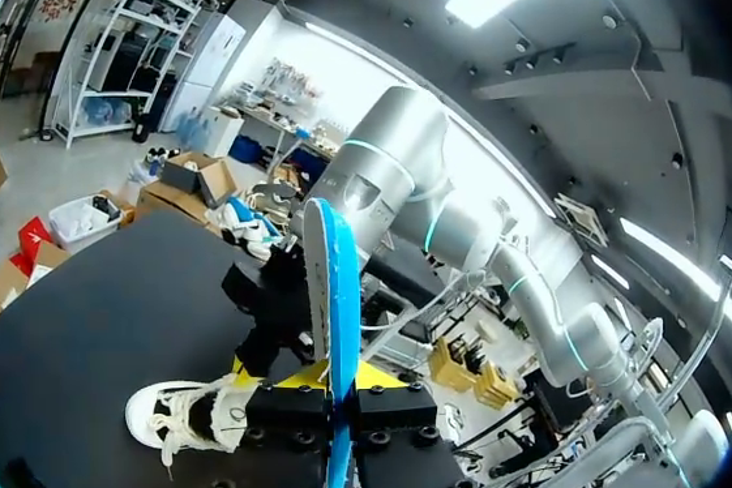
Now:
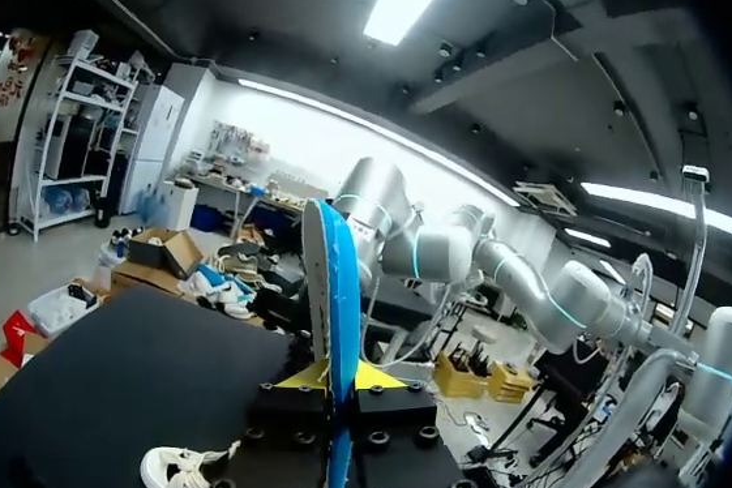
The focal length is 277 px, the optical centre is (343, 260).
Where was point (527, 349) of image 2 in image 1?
[522, 359]
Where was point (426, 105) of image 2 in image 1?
[489, 91]
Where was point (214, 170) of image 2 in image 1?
[263, 104]
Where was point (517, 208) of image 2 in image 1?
[552, 218]
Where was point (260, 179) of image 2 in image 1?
[307, 122]
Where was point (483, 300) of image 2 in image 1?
[496, 299]
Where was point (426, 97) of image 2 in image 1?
[491, 84]
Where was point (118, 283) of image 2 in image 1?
[145, 202]
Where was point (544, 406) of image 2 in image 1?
[520, 422]
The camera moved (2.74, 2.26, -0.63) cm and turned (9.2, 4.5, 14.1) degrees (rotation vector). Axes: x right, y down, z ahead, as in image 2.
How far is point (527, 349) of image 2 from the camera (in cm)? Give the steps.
In image 1: (522, 359)
Lens distortion: too large to triangulate
Depth by eye ≈ 403.1 cm
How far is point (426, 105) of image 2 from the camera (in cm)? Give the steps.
In image 1: (489, 91)
Lens distortion: too large to triangulate
Depth by eye ≈ 368.1 cm
